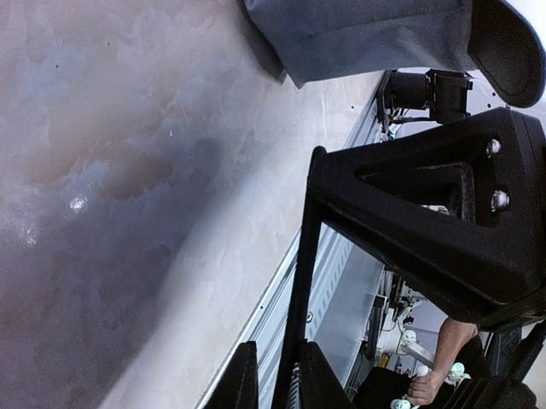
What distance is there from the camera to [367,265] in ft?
1.588

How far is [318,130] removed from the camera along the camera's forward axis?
21.0 centimetres

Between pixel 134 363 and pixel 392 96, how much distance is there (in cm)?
46.2

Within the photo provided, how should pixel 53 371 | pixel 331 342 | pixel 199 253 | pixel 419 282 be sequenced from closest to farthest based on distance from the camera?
pixel 53 371 → pixel 419 282 → pixel 199 253 → pixel 331 342

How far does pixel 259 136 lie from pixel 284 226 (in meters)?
0.063

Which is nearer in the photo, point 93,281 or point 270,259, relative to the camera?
point 93,281

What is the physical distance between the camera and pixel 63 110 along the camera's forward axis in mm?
61

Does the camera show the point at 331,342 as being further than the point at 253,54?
Yes

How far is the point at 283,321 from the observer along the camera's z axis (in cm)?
20.5

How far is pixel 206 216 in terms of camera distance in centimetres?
11.9

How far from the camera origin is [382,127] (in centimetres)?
41.2

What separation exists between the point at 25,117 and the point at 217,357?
13.4cm

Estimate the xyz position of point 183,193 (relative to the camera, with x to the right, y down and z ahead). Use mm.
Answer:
(-33, -4, 106)

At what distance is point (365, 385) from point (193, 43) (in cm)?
102.7

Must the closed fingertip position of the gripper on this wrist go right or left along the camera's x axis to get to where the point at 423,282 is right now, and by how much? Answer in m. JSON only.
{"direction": "right", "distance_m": 0.050}

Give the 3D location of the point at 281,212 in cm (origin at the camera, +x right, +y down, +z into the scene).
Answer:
(0.4, 0.4, 17.7)

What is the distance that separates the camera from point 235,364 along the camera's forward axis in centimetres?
7.7

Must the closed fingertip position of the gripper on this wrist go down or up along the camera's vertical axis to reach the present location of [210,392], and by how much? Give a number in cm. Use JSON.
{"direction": "down", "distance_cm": 4.9}

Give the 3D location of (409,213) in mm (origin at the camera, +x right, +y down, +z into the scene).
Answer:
(40, 2, 83)

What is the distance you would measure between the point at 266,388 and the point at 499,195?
0.197m

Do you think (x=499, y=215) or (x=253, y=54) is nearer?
(x=499, y=215)

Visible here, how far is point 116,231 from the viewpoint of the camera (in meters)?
0.082

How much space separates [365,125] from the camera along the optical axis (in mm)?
343

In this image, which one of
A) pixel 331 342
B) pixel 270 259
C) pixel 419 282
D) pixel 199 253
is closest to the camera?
pixel 419 282

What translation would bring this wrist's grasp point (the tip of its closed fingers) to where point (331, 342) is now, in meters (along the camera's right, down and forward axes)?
(0.070, 0.121, 0.250)

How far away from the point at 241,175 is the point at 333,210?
2.05 inches

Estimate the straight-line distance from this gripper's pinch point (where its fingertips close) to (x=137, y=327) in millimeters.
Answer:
50
